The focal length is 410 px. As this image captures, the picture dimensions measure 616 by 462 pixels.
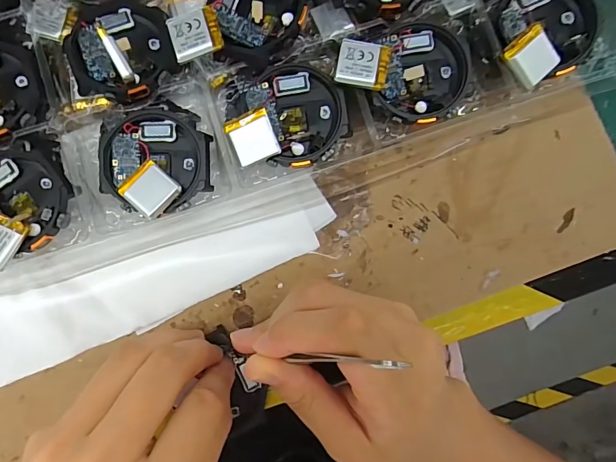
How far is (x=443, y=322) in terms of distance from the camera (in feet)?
0.761

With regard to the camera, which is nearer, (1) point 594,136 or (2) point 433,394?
(2) point 433,394

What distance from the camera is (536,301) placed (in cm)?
23.8

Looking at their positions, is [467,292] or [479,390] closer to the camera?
[467,292]

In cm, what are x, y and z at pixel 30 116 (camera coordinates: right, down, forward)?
(-13.5, -5.6, 18.4)

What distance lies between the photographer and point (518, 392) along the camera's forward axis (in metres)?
1.052

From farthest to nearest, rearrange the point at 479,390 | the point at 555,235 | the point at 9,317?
the point at 479,390 > the point at 555,235 > the point at 9,317

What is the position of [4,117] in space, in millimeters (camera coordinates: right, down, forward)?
(-149, -56, 184)

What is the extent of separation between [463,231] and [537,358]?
99.4 cm

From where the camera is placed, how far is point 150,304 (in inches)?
8.23

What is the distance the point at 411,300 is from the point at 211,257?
112mm

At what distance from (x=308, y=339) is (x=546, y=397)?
114.9 cm

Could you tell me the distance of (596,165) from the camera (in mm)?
252

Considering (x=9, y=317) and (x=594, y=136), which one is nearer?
(x=9, y=317)

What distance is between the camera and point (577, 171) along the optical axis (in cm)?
25.2

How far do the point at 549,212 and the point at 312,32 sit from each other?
0.166 meters

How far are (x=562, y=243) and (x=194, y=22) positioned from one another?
0.227 m

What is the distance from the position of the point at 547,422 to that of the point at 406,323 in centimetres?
113.9

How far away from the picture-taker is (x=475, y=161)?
0.799 ft

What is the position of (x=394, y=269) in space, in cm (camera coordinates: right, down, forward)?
(4.6, 2.1, 23.1)

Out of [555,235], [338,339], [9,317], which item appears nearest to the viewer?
[338,339]

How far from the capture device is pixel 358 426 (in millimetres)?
166

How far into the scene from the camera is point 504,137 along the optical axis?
246 mm
